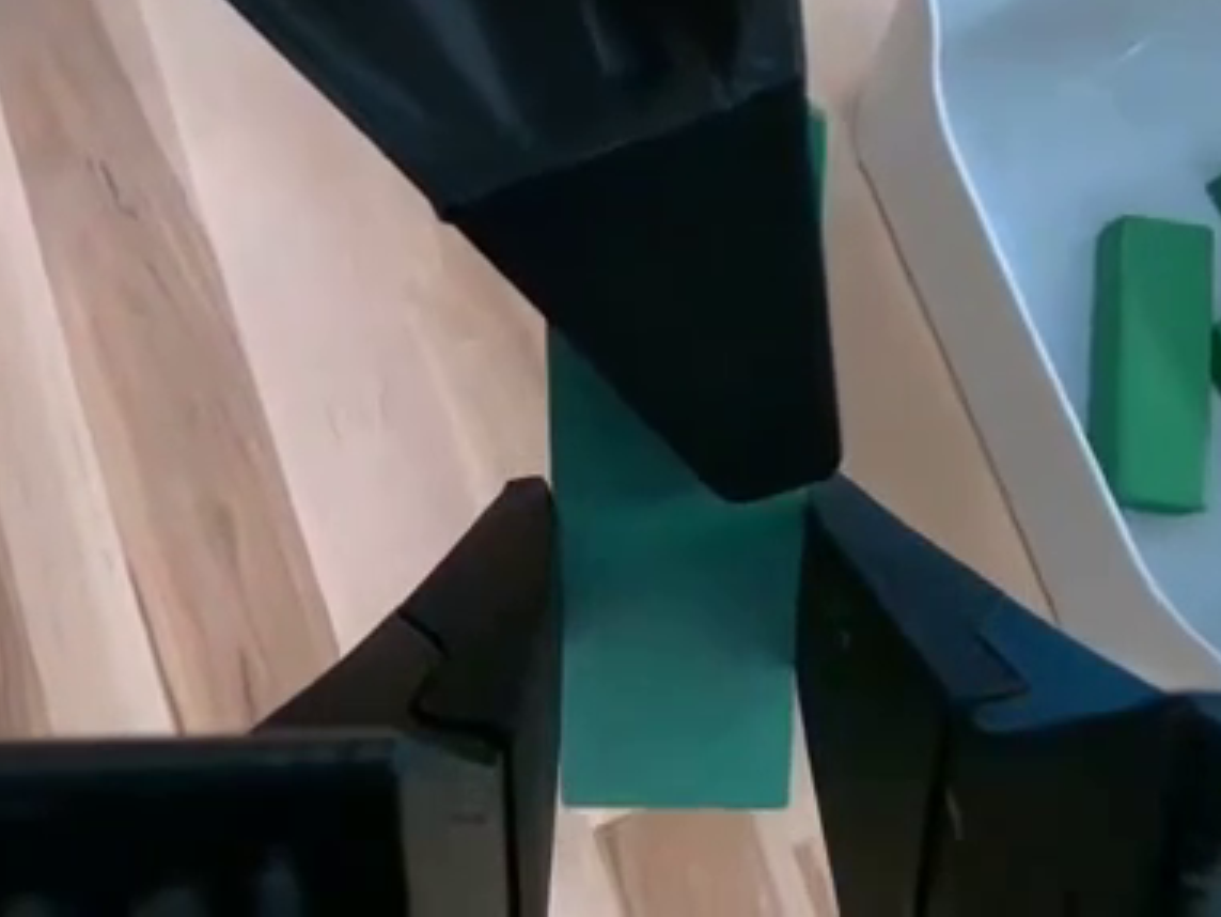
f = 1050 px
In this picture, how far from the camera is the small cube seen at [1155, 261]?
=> 27.0 centimeters
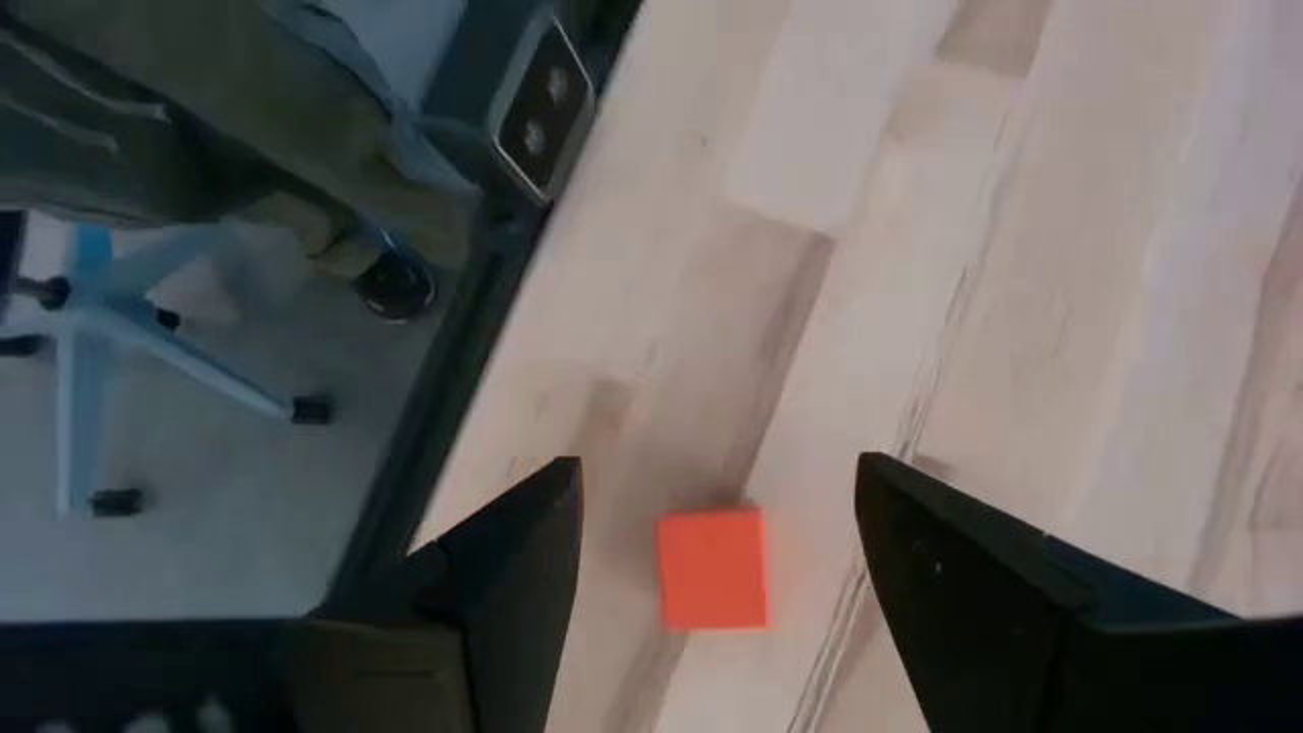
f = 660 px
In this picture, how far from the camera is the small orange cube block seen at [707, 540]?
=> 17.8 centimeters
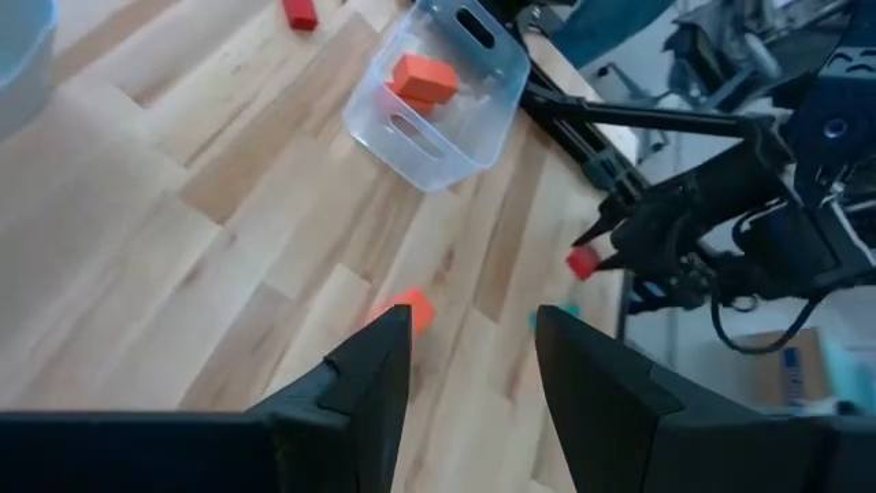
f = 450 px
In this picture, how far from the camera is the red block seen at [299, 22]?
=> 41.6 centimeters
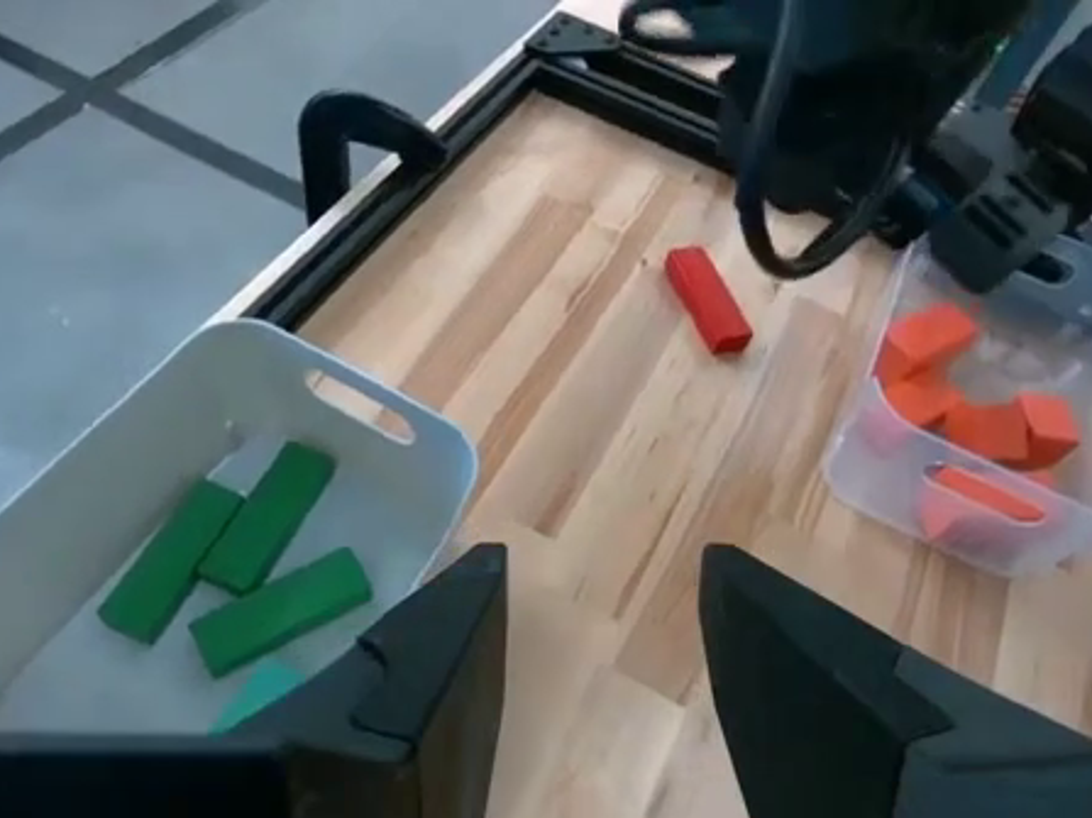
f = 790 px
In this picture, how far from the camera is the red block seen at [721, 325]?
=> 47.3 centimeters
